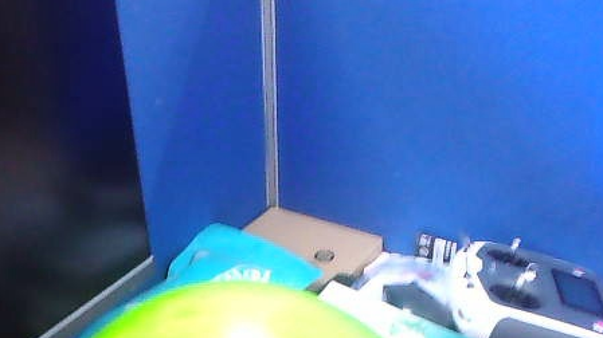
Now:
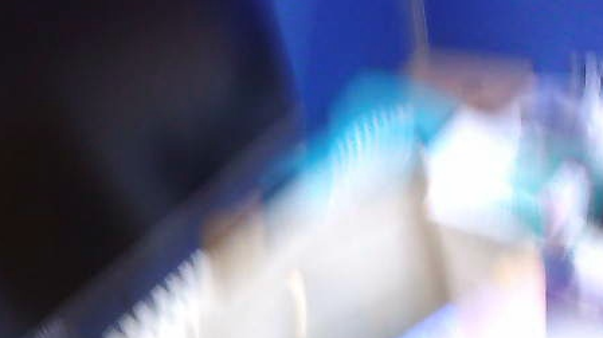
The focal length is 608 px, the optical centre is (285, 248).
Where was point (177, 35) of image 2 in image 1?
[6, 138]
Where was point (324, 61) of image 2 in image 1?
[175, 203]
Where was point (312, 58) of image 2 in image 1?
[162, 198]
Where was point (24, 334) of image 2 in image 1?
out of view
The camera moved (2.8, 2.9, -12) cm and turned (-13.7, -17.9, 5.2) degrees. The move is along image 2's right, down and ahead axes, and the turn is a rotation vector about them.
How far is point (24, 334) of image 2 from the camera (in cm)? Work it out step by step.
Match in image 1: out of view, so can't triangulate
Depth ≈ 44.0 cm
